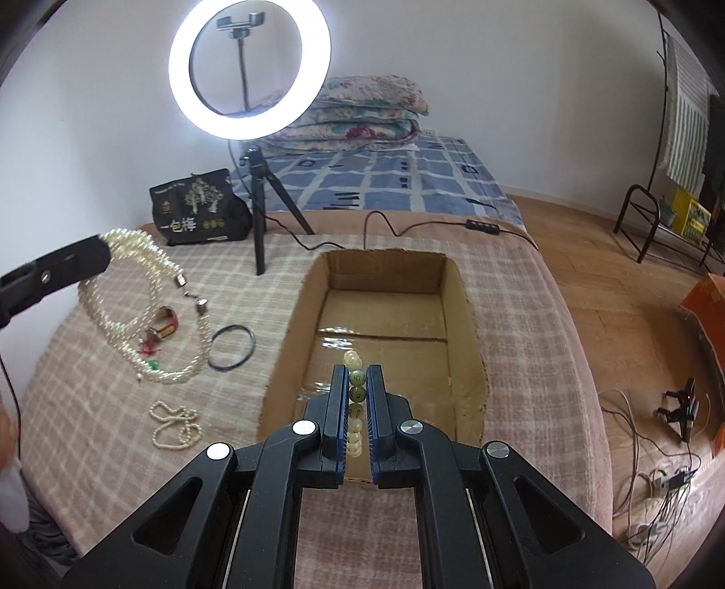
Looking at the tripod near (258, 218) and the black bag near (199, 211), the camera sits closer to the tripod.
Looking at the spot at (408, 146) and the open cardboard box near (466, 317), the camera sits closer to the open cardboard box near (466, 317).
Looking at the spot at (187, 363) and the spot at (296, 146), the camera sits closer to the spot at (187, 363).
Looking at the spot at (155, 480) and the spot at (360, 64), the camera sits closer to the spot at (155, 480).
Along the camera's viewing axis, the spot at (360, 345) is 31 centimeters out.
